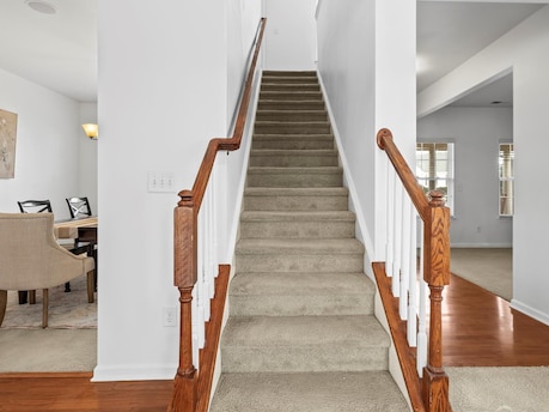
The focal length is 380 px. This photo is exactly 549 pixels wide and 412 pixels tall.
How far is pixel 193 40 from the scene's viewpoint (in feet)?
7.78

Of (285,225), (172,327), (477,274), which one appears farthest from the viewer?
(477,274)

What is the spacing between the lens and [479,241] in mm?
7366

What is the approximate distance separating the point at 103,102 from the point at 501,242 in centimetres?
754

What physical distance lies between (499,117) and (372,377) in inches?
276

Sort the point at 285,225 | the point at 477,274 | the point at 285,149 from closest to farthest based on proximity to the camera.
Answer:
the point at 285,225, the point at 285,149, the point at 477,274

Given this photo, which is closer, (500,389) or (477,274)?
(500,389)

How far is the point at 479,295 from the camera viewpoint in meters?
4.05

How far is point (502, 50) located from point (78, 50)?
489cm

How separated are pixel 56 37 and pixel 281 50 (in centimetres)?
390

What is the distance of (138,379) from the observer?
7.84ft

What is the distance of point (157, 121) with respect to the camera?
2.38m

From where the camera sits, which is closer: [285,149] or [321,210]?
[321,210]

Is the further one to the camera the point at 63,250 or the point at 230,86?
the point at 63,250

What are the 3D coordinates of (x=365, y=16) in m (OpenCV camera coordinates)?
(0.62, -1.29, 2.55)

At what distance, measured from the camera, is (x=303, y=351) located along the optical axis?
200 cm

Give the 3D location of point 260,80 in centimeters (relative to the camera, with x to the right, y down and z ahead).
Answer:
(-18, -166, 504)

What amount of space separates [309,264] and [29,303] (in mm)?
3030

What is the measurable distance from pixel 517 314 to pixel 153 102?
3572mm

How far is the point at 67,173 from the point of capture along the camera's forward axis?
7030 millimetres

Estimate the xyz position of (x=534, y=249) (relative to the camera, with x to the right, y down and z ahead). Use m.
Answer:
(2.38, 0.40, 3.42)

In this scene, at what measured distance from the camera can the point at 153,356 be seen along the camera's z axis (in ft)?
7.87

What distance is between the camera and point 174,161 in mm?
2382
